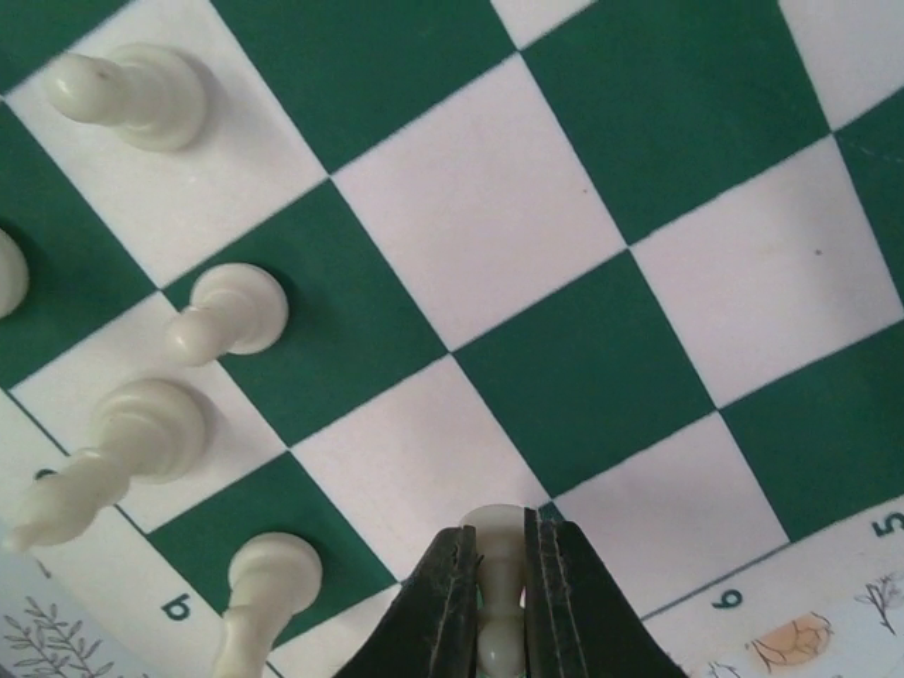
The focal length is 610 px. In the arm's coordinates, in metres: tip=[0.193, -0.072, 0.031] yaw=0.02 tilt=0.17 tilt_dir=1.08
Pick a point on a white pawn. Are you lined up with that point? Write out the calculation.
White pawn: at (503, 572)
Spot straight below the gripper: (510, 560)
Error right in the image ~ -0.002 m
Error up in the image ~ 0.001 m
Image right, in the arm's axes = (cos(yaw), sin(yaw)) = (cos(0.02), sin(0.02)) = (1.000, 0.020)
Image up, in the arm's axes = (-sin(yaw), cos(yaw)) = (-0.020, 1.000)
Move = error right * image right + error up * image up = -0.002 * (1.000, 0.020) + 0.001 * (-0.020, 1.000) = (-0.002, 0.001) m
New position = tip + move = (0.193, -0.072) + (-0.002, 0.001) = (0.191, -0.071) m
Distance to move = sqrt((-0.002)**2 + 0.001**2) = 0.002 m
Lined up (within 0.02 m)? 0.002 < 0.02, so yes
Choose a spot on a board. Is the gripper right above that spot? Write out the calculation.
Board: at (575, 352)
Spot straight below the gripper: (510, 560)
Error right in the image ~ 0.015 m
Error up in the image ~ 0.026 m
Image right, in the arm's axes = (cos(yaw), sin(yaw)) = (cos(0.02), sin(0.02)) = (1.000, 0.020)
Image up, in the arm's axes = (-sin(yaw), cos(yaw)) = (-0.020, 1.000)
Move = error right * image right + error up * image up = 0.015 * (1.000, 0.020) + 0.026 * (-0.020, 1.000) = (0.014, 0.026) m
New position = tip + move = (0.193, -0.072) + (0.014, 0.026) = (0.207, -0.046) m
Distance to move = sqrt(0.014**2 + 0.026**2) = 0.030 m
Lined up (within 0.02 m)? 0.030 >= 0.02, so no
